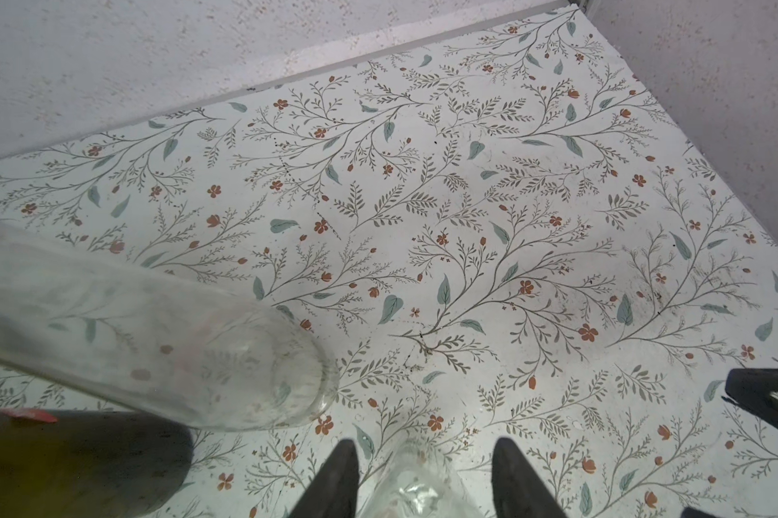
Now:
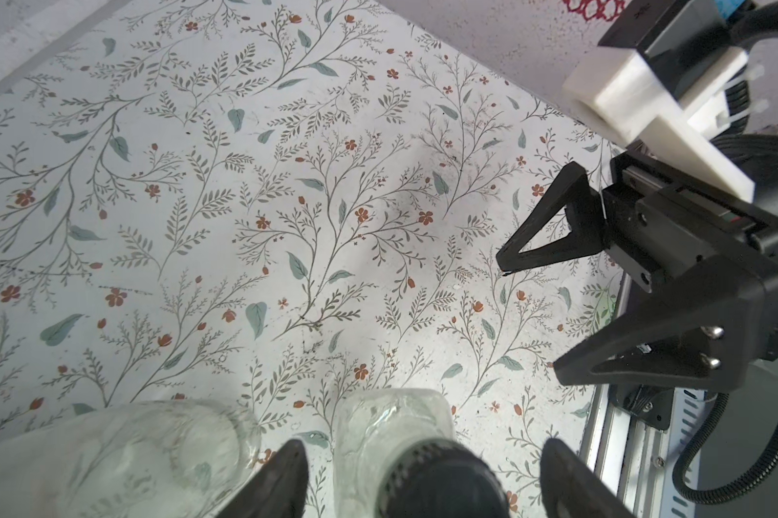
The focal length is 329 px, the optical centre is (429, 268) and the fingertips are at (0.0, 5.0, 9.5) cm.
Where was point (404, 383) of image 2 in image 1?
[464, 470]
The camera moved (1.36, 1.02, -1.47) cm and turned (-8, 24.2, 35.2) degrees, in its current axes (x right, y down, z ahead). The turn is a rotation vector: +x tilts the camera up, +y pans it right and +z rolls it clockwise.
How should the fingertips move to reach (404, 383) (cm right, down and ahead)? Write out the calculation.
Match in image 1: (464, 470)
Lens distortion: small, but non-square pixels can throw off triangulation
Depth by eye ≈ 32.5 cm
Right of the camera ≈ -2.5 cm
Down from the camera ≈ 10.7 cm
From the fingertips = (right, down, depth) − fingertips = (-2.5, 10.7, 32.5) − (0.0, 5.0, 9.5) = (-2.5, 5.7, 23.0) cm
Between the fingers? no
